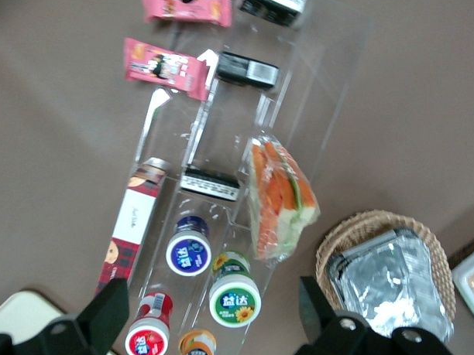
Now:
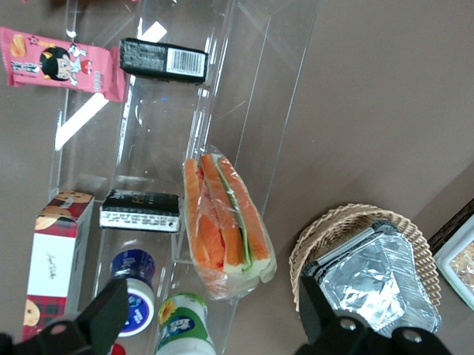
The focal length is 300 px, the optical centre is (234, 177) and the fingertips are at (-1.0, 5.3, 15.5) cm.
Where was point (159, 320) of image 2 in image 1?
[213, 267]
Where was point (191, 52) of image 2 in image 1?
[267, 65]
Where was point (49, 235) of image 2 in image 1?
[137, 192]
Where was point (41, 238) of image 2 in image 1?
[131, 193]
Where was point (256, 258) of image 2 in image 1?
[306, 205]
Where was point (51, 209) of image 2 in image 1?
[140, 173]
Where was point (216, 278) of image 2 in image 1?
[270, 225]
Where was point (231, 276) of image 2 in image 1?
[283, 221]
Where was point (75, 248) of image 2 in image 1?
[153, 206]
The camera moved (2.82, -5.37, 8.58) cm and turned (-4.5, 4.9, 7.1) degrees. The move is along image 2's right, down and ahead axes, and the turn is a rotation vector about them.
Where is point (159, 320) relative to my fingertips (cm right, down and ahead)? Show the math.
Match in image 1: (213, 267)
Lens distortion: small
Corrected for the turn = (213, 267) rotated by (4.5, -4.9, -7.1) degrees = (198, 246)
Shift in y = 246 - 320 = -74 px
Pixels from centre = 246 - 177 = 69 px
Depth = (focal length · move down - pixels from centre · move ahead) / shift = (300 · (-5.37) - 69 · 8.58) / (-74) = (-1611 - 592.02) / (-74) = -2203.02 / (-74) = 29.8 cm
Right of the camera ≈ -7.5 cm
Down from the camera ≈ 14.4 cm
Offset = (right, down, depth) - fingertips = (-7.5, 14.4, 29.8) - (-1.0, 5.3, 15.5) = (-6.5, 9.1, 14.3) cm
Would closing now pinch that exact spot? no
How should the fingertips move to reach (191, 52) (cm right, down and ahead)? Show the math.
Match in image 1: (267, 65)
Lens distortion: small
Corrected for the turn = (267, 65) rotated by (4.5, -4.9, -7.1) degrees = (226, 36)
Shift in x = 226 - 191 = 35 px
Pixels from centre = 226 - 234 = -8 px
Depth = (focal length · move right - pixels from centre · move ahead) / shift = (300 · 2.82 - (-8) · 8.58) / 35 = (846 - (-68.64)) / 35 = 914.64 / 35 = 26.1 cm
Right of the camera = (x - centre x) · depth / focal length = (191 - 234) · 26.1 / 300 = -3.7 cm
Down from the camera = (y - centre y) · depth / focal length = (52 - 177) · 26.1 / 300 = -10.9 cm
Offset = (right, down, depth) - fingertips = (-3.7, -10.9, 26.1) - (-1.0, 5.3, 15.5) = (-2.7, -16.2, 10.6) cm
Would closing now pinch that exact spot? no
